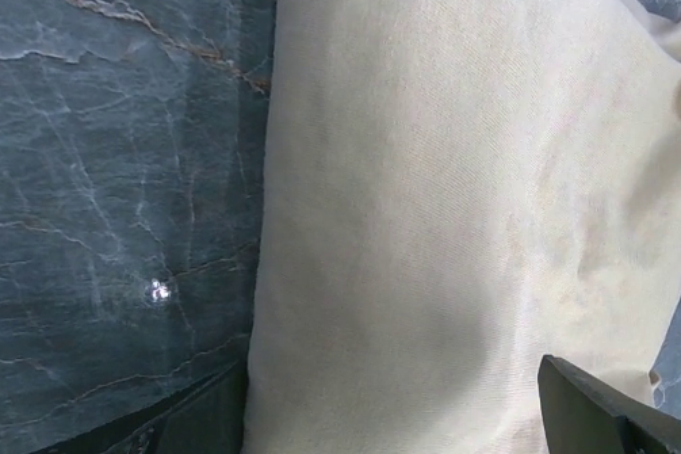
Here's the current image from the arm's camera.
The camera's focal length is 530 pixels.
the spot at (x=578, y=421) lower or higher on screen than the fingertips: lower
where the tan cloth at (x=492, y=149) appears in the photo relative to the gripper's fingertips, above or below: above
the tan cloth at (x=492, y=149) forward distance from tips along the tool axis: 47 millimeters
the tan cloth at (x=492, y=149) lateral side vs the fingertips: right
